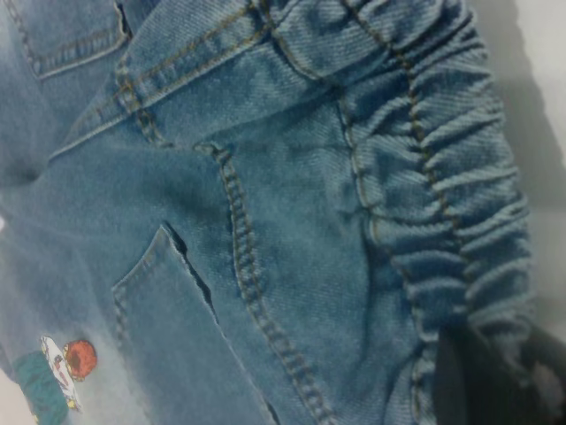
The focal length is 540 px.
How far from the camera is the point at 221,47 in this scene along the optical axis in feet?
0.54

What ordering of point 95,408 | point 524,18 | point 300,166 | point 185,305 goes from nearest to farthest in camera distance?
point 524,18 → point 300,166 → point 185,305 → point 95,408

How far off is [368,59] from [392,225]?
43 mm

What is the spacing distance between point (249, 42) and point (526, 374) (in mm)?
110

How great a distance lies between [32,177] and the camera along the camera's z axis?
33.0 cm

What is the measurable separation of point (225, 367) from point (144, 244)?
6.8cm

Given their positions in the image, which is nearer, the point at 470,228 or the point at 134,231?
the point at 470,228

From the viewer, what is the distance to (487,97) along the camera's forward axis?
122 millimetres

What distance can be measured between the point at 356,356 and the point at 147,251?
0.414 feet

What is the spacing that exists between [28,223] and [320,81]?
0.847 ft

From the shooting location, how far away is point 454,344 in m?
0.11

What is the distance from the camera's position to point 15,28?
0.984 ft

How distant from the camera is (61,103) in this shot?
11.23 inches

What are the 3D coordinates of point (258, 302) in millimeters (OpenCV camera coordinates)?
(-7, 29, 184)

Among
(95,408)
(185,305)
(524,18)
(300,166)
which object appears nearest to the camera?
(524,18)

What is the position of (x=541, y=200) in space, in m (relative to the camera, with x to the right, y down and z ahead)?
(0.062, -0.004, 0.127)

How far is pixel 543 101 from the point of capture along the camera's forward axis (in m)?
0.12

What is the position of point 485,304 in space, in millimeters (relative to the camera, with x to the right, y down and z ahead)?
(49, 20, 128)

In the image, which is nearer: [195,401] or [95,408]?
[195,401]

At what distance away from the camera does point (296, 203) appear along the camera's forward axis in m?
0.17

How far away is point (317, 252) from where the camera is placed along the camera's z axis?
0.16 metres

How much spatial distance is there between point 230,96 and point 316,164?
0.04 meters

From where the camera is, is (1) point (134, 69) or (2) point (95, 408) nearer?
(1) point (134, 69)
